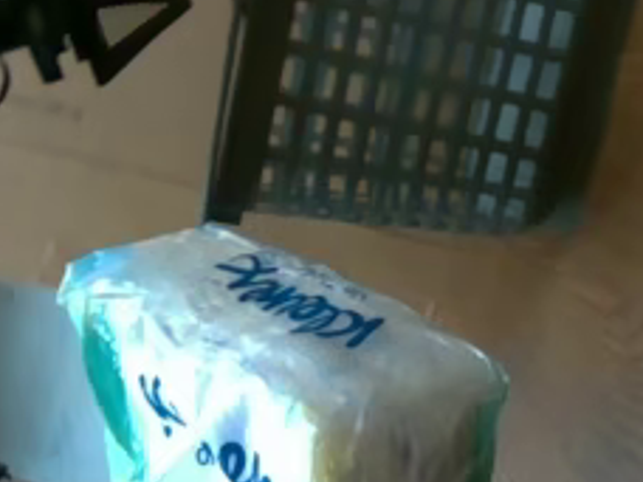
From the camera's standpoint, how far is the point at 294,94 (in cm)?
63.7

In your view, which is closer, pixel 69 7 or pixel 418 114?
pixel 69 7

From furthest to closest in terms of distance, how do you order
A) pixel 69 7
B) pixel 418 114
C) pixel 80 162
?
pixel 80 162 → pixel 418 114 → pixel 69 7

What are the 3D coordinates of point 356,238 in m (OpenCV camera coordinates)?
(0.043, -0.003, 1.085)

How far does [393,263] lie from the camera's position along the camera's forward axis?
1.086 meters

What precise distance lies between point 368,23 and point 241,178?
13.8 cm

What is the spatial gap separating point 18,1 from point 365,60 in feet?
0.786

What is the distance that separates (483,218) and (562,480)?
200 millimetres

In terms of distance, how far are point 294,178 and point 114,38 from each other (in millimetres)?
154

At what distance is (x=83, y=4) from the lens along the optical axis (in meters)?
0.552

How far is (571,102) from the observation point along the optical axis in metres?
0.680

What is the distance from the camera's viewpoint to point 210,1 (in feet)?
3.313

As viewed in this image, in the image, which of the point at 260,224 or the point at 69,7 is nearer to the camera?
the point at 69,7

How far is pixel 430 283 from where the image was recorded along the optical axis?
1.086 m

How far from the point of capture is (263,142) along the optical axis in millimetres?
637

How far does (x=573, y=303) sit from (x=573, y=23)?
0.206 m

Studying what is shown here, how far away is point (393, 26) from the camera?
639mm

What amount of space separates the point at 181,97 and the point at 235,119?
0.430 metres

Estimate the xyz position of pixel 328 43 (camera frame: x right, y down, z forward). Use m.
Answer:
(0.006, -0.135, 0.632)

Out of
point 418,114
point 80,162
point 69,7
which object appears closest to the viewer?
point 69,7

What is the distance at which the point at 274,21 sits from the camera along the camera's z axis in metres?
0.613

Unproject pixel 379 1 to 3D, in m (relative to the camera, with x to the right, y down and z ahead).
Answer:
(0.041, -0.164, 0.631)
